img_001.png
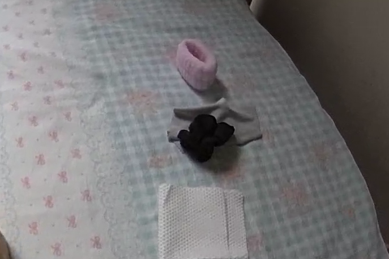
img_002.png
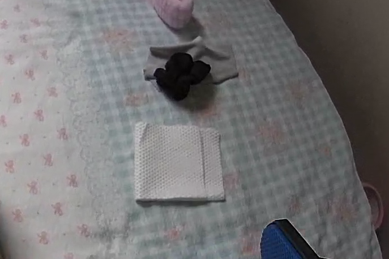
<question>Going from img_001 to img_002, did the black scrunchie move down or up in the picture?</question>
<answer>up</answer>
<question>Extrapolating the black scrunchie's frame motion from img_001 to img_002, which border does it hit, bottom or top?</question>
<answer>top</answer>
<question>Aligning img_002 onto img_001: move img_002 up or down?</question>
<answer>down</answer>
